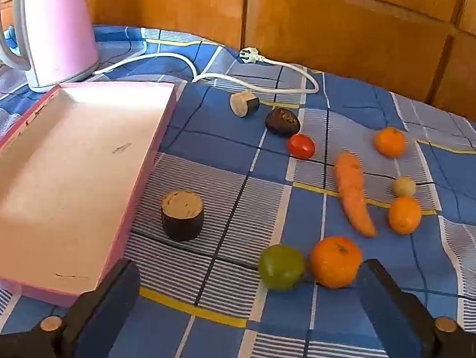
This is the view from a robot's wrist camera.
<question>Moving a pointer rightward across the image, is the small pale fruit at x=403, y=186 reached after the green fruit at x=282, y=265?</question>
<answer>Yes</answer>
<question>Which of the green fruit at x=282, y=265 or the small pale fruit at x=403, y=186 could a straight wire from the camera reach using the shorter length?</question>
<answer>The green fruit</answer>
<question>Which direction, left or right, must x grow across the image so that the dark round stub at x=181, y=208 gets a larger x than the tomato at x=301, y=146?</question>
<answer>Left</answer>
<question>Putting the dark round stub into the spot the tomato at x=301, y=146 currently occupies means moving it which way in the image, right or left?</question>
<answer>Right</answer>
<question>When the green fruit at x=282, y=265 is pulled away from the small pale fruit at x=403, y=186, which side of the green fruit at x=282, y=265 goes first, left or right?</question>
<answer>Left</answer>
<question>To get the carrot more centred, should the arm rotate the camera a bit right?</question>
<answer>Yes</answer>
